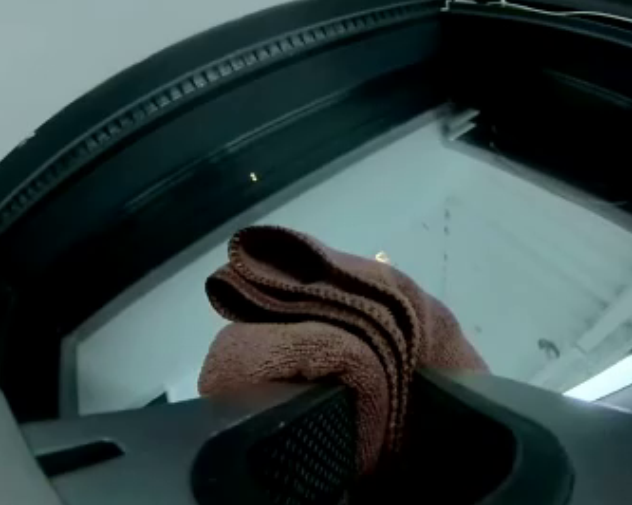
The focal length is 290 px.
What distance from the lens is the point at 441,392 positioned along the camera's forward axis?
77 millimetres

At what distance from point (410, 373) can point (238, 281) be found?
75 millimetres

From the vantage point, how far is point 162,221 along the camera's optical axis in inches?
14.06

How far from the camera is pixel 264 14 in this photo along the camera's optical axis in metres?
0.288

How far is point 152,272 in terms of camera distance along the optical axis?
0.394 m

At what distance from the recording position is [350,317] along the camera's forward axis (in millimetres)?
99

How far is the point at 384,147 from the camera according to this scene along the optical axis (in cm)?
44.7

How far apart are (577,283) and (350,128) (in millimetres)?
1918

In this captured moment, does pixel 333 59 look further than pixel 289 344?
Yes

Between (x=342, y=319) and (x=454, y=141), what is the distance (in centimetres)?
55.8

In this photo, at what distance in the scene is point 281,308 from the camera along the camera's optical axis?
10.9 centimetres

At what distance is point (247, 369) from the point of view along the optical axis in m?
0.097

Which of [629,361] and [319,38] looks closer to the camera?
[319,38]

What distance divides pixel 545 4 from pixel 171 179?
50.2cm

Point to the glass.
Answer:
[583,280]

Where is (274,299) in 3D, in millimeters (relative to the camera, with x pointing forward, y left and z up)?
(114, 16, -18)

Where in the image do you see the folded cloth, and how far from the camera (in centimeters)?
(325, 327), 9.9 centimeters

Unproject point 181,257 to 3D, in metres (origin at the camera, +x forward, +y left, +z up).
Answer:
(0.401, 0.188, -0.008)

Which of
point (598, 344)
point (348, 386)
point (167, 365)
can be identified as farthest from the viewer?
point (598, 344)
